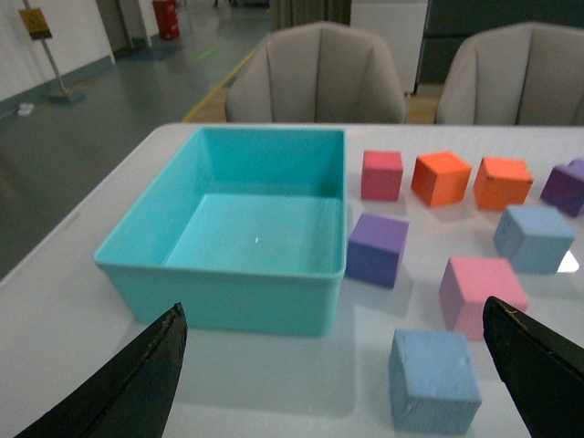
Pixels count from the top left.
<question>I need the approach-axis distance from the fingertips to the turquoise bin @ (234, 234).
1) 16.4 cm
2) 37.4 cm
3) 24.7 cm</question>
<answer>2</answer>
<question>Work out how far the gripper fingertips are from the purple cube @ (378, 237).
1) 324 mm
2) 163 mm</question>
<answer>1</answer>
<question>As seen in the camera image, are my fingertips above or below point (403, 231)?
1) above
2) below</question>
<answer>2</answer>
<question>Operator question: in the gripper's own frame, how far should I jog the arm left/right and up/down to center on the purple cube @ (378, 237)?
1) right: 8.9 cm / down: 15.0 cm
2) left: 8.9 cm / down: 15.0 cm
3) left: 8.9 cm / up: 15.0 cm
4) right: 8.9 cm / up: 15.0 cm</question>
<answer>1</answer>
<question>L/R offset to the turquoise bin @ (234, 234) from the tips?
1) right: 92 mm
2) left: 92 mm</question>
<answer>2</answer>
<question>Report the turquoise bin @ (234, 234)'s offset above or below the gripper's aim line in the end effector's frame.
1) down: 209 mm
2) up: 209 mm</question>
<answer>1</answer>
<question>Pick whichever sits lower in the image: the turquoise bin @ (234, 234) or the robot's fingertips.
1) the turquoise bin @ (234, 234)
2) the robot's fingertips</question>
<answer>2</answer>
